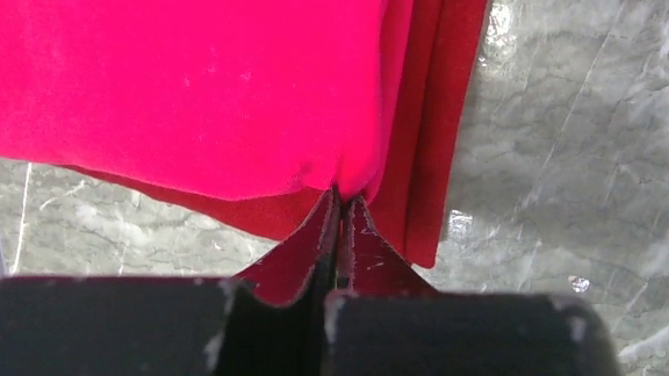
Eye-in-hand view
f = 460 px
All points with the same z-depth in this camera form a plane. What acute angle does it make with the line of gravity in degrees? approximately 59°
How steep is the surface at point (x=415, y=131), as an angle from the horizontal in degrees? approximately 8°
